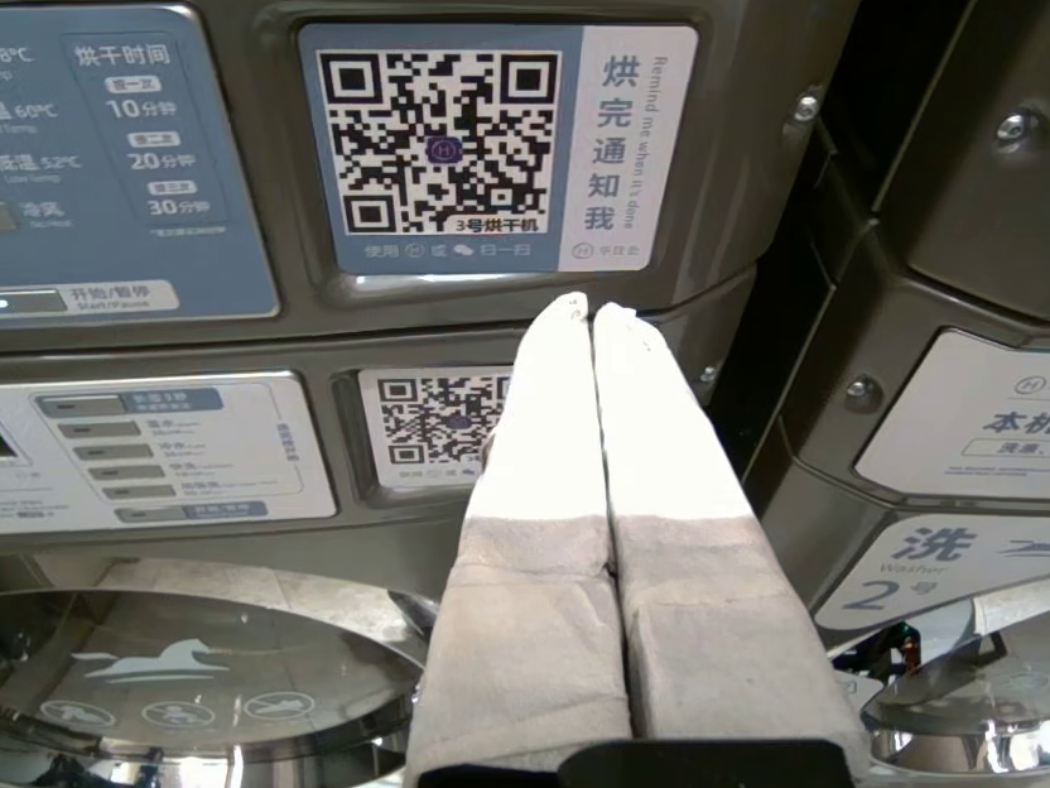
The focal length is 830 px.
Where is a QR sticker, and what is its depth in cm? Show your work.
Pixel: (443, 114)
Edge pixels: (332, 143), (554, 141)
Apparent span = √((554 − 332)² + (143 − 141)²) = 222 px
Physical span ≈ 6.0 cm
Depth = focal length × physical span / apparent span = 830 × 6.0 / 222 = 22.4 cm
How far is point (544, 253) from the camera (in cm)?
26.1
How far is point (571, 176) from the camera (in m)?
0.24
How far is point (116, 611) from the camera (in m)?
0.50
